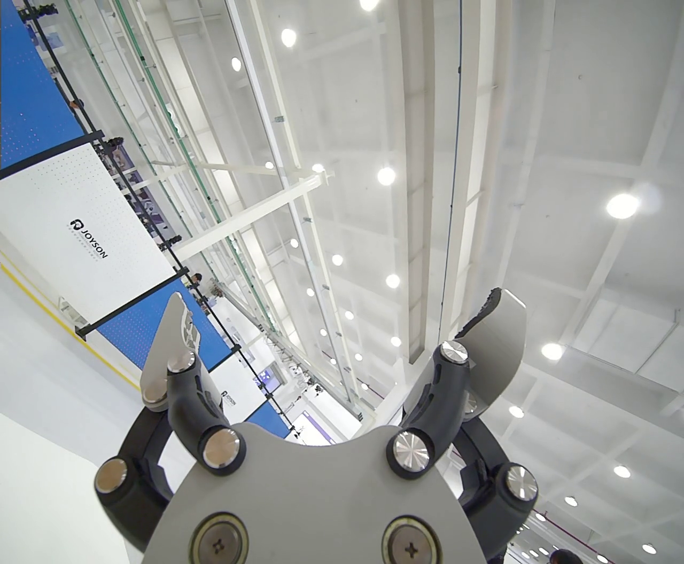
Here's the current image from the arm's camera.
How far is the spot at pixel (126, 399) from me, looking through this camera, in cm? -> 227
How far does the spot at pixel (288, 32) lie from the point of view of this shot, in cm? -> 347
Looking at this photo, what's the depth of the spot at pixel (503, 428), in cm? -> 425
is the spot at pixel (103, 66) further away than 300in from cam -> Nope
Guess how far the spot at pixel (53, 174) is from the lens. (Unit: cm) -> 183
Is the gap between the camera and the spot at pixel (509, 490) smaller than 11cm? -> Yep
